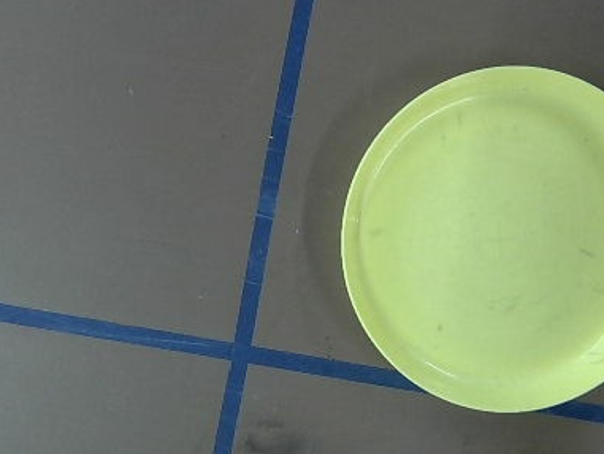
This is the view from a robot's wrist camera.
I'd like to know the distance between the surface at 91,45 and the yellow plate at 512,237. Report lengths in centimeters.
Estimated: 25.2 cm.
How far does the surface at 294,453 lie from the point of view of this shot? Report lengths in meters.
It's roughly 0.409 m from the lens.
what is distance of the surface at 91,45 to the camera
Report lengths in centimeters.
About 38.5 cm from the camera.
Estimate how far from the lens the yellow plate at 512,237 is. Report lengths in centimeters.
Maybe 41.3 cm.
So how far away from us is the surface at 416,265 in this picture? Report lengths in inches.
Close to 16.0 in.
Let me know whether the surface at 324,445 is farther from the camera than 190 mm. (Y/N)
Y
